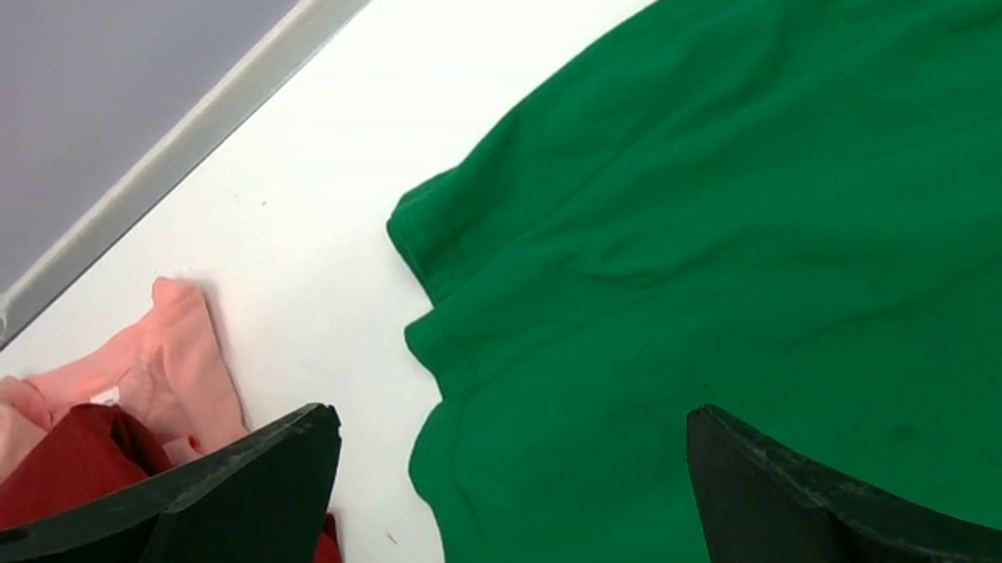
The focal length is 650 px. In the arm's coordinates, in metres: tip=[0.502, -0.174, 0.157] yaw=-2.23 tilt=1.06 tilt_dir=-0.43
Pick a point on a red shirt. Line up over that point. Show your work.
Red shirt: pixel (83, 468)
Going straight down, the gripper lands at: (634, 419)
Error right in the image ≈ -0.234 m
Error up in the image ≈ -0.022 m
Image right, in the arm's axes = (cos(yaw), sin(yaw)) = (cos(-2.23), sin(-2.23)) = (-0.612, -0.790)
Image up, in the arm's axes = (-sin(yaw), cos(yaw)) = (0.790, -0.612)
Move = error right · image right + error up · image up = -0.234 · (-0.612, -0.790) + (-0.022) · (0.790, -0.612) = (0.126, 0.198) m
Goal = tip + move = (0.502, -0.174) + (0.126, 0.198) = (0.628, 0.024) m
Length of the move = √(0.126² + 0.198²) = 0.235 m
Lined up before the move (within 0.02 m)? 0.235 ≥ 0.02, so no
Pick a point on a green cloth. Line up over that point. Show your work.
Green cloth: pixel (743, 269)
Going straight down, the gripper lands at: (634, 419)
Error right in the image ≈ 0.045 m
Error up in the image ≈ 0.058 m
Image right, in the arm's axes = (cos(yaw), sin(yaw)) = (cos(-2.23), sin(-2.23)) = (-0.612, -0.790)
Image up, in the arm's axes = (-sin(yaw), cos(yaw)) = (0.790, -0.612)
Move = error right · image right + error up · image up = 0.045 · (-0.612, -0.790) + 0.058 · (0.790, -0.612) = (0.018, -0.071) m
Goal = tip + move = (0.502, -0.174) + (0.018, -0.071) = (0.520, -0.245) m
Length of the move = √(0.018² + (-0.071)²) = 0.073 m
Lined up before the move (within 0.02 m)? 0.073 ≥ 0.02, so no
